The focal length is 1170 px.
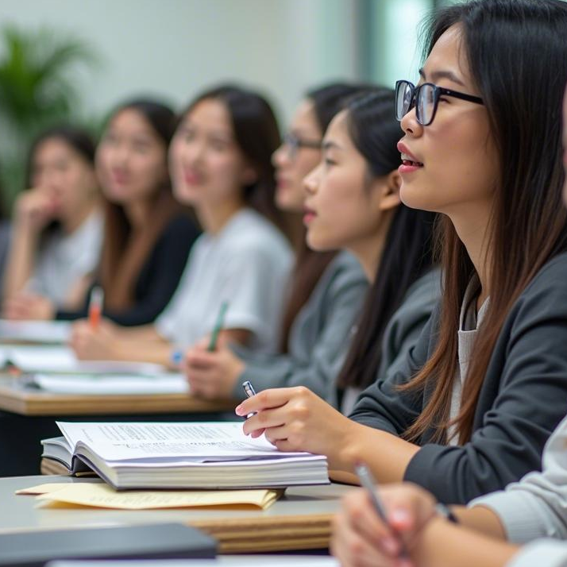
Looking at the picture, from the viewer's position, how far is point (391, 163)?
85.4 inches

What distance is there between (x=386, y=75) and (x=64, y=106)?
1.71 meters

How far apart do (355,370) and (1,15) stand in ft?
15.5

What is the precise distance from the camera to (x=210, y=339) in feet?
8.93

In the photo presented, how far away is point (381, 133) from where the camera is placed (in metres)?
2.18

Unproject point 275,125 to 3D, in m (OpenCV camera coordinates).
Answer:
(-0.02, -0.45, 3.35)

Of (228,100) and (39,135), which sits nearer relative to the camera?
(228,100)

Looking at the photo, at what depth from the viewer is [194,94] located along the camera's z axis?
630 centimetres

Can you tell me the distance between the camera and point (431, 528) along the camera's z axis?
1003 millimetres

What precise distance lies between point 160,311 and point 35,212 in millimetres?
1212

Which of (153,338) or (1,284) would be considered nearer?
(153,338)

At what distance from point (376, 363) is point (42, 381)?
777mm

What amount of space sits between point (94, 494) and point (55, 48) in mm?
5179

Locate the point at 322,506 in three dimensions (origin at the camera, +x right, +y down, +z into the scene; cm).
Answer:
(4, 24, 128)

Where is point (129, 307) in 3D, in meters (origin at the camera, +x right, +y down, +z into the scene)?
(-0.51, 0.08, 3.85)

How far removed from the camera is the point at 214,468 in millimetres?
1321

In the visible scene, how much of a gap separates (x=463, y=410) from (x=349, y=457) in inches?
6.6

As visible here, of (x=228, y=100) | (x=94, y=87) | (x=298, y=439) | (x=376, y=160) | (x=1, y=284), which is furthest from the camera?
(x=94, y=87)

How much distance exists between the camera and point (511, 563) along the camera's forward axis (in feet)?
3.09

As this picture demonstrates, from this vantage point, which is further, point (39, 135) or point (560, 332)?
point (39, 135)

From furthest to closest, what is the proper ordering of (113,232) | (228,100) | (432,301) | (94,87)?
(94,87) → (113,232) → (228,100) → (432,301)

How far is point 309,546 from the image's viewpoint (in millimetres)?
1185

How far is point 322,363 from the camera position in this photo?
2.28 meters
